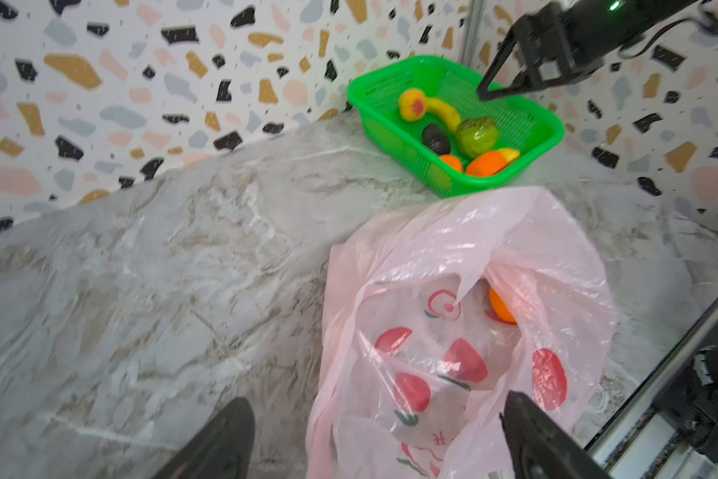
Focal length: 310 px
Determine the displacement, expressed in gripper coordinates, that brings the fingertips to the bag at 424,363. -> right: 2.3 inches, down: 8.4 inches, forward: 8.6 inches
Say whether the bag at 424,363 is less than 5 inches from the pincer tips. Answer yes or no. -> no
